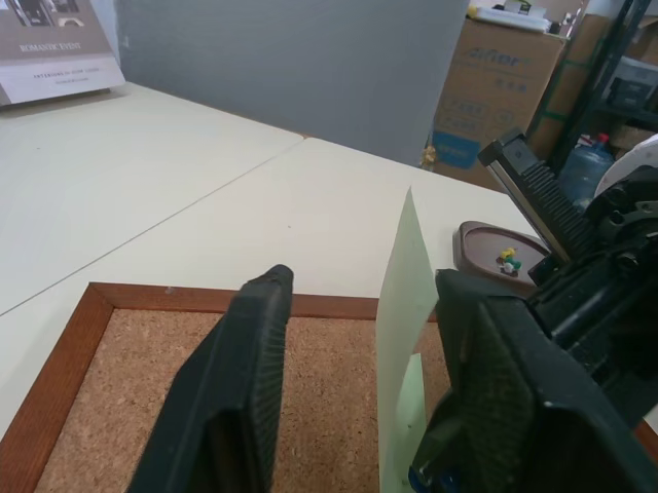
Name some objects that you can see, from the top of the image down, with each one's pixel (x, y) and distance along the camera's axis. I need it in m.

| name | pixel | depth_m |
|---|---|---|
| brown plastic tray | [477, 245] | 0.345 |
| cork board | [328, 431] | 0.173 |

